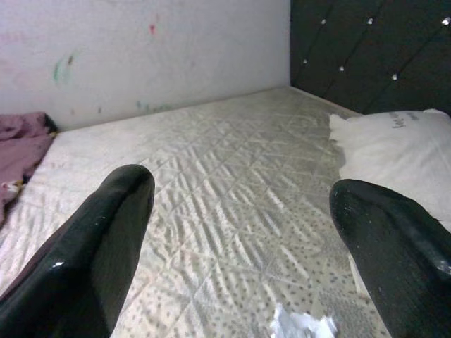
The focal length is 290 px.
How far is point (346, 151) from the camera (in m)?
0.711
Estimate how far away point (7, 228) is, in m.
0.728
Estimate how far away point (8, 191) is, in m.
0.830
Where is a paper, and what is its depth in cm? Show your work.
Location: (302, 325)
Edges: (272, 320), (333, 320)
Apparent span = 333 - 272 = 61 px
Real span ≈ 9.3 cm
Depth = focal length * real span / apparent span = 290 * 9.3 / 61 = 44.2 cm
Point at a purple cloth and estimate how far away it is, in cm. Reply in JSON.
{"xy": [21, 140], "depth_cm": 113.5}
